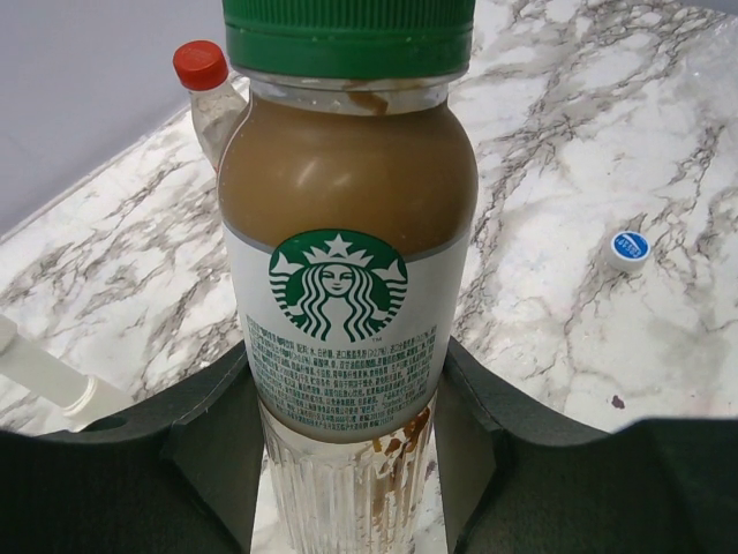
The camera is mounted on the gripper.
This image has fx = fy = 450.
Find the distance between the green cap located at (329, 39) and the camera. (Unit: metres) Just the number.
0.065
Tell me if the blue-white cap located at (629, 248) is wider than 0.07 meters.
no
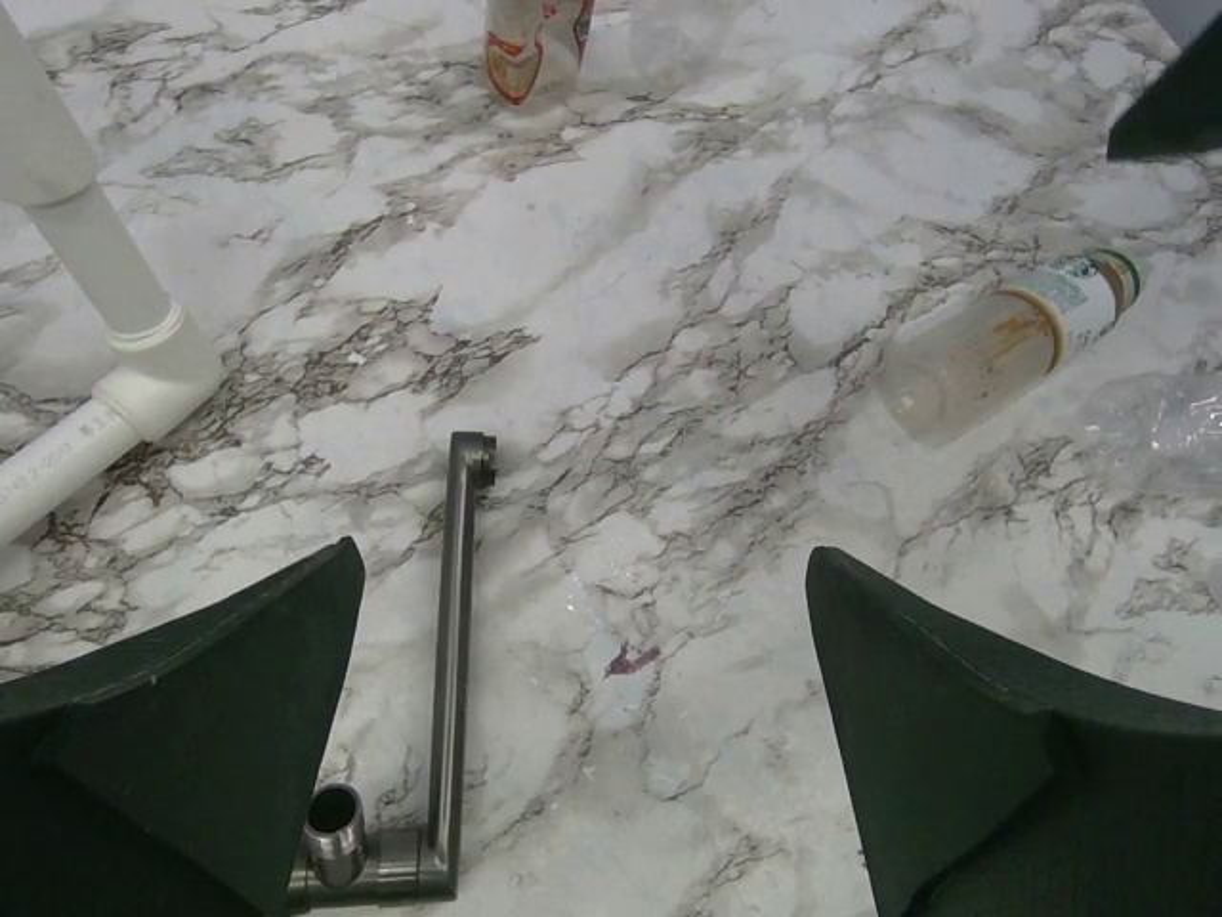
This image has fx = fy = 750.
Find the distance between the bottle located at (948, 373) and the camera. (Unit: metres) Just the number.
0.376
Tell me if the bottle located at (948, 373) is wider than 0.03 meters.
yes
